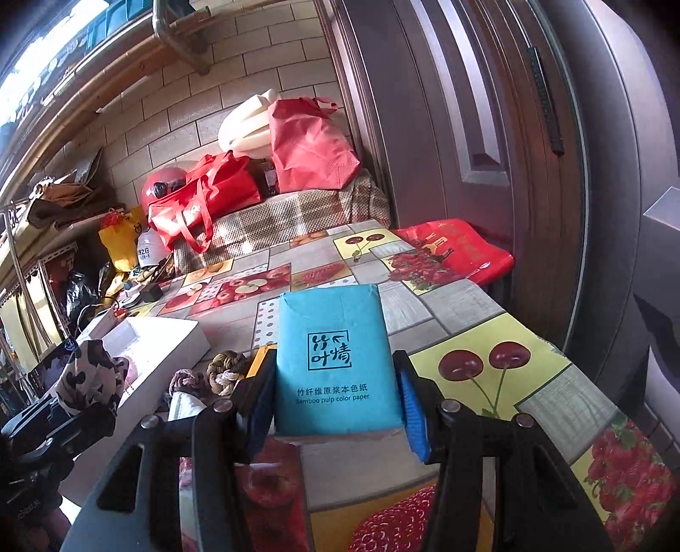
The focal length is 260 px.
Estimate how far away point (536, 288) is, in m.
0.311
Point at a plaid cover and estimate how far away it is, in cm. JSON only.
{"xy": [284, 217], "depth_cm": 78.2}
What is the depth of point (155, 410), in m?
0.225
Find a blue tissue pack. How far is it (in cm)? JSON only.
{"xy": [336, 382], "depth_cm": 9.7}
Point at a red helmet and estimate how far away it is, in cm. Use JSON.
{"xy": [168, 179], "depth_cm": 80.3}
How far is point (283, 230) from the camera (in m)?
0.800
